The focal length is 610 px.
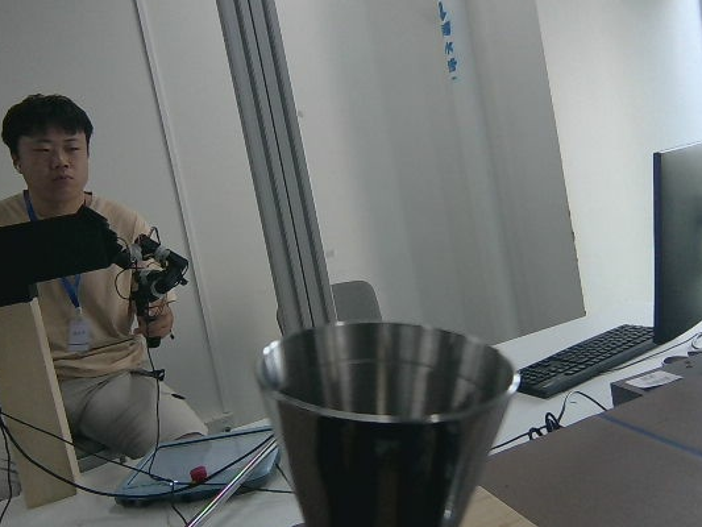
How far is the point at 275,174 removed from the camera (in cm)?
68.4

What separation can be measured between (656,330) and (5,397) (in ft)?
3.87

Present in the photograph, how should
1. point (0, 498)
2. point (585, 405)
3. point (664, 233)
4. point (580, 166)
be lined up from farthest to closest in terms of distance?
point (580, 166), point (0, 498), point (585, 405), point (664, 233)

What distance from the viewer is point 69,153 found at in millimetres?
1508

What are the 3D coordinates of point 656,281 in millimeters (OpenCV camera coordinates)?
(499, 29, 1020)

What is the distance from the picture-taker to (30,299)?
1164 mm

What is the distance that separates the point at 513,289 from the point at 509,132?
2.275 ft

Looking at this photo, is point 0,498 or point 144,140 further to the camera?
point 144,140

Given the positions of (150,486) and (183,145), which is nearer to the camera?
(150,486)

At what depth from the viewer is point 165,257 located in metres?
1.30

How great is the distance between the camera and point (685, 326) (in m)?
1.09

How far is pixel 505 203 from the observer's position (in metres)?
2.72

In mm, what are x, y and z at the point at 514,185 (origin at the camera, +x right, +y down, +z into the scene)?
(701, -338, 2652)

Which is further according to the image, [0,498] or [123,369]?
[123,369]

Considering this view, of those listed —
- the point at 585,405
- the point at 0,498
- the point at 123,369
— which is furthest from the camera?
the point at 123,369

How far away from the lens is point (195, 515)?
103.0 cm

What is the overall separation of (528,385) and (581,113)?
1.53 meters

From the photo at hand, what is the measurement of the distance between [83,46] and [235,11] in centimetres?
204.9

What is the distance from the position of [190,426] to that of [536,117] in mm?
1793

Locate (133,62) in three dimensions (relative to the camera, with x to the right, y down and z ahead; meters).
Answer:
(-0.890, -0.824, 2.457)

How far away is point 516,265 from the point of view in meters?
2.75

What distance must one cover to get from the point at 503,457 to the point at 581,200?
186.2 cm

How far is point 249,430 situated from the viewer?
127.9 cm
